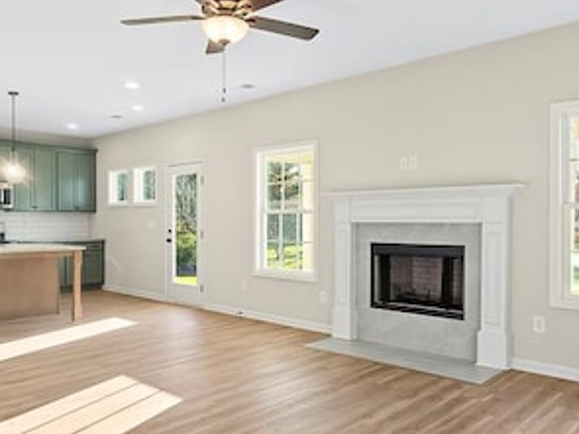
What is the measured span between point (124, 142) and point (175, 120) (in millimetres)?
1403

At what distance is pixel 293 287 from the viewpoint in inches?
244

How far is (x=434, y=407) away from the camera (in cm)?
366

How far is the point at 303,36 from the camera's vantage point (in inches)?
129

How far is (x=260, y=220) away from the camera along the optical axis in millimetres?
6594

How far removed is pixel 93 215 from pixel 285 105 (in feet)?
15.5

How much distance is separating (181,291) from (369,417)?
4.66 meters

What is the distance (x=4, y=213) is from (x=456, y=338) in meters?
6.98

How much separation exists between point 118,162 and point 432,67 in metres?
5.53

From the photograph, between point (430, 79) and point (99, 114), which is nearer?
point (430, 79)

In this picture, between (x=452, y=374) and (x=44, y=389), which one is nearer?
(x=44, y=389)

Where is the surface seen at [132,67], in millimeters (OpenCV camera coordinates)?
(-1535, -1437, 5010)

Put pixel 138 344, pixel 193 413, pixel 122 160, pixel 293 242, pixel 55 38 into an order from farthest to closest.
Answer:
pixel 122 160, pixel 293 242, pixel 138 344, pixel 55 38, pixel 193 413

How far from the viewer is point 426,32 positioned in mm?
4412

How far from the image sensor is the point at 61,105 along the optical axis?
6.53m

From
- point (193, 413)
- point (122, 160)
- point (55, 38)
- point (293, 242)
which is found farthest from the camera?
point (122, 160)

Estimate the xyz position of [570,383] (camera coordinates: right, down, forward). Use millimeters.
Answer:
(2033, 1232, 4260)

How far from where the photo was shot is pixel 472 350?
483cm

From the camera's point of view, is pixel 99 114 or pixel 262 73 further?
pixel 99 114

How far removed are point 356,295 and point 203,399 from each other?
2333 mm

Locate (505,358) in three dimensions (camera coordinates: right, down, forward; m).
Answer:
(1.70, 1.14, 4.59)

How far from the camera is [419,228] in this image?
5164mm

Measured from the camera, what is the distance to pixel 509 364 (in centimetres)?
461
